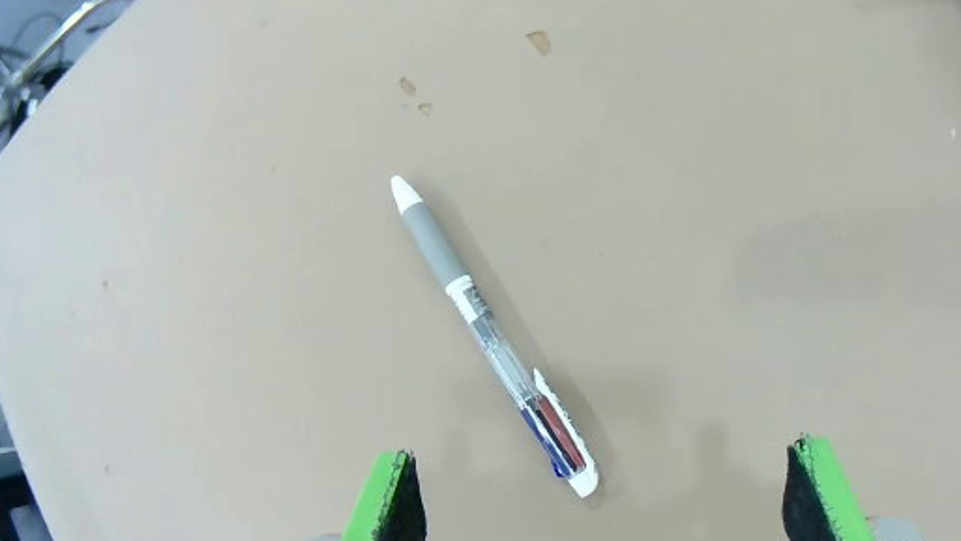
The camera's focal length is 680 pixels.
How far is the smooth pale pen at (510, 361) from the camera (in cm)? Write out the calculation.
Physical size ≈ 13.9 cm
Opposite edges: (397, 177), (590, 491)
Size in pixels = sqrt((590 - 397)^2 + (491 - 177)^2) = 369 px
Distance = focal length * physical size / size in pixels = 680 * 13.9 / 369 = 25.6 cm
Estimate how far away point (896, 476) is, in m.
0.224
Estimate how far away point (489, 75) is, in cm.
26.4
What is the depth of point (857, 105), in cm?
24.2
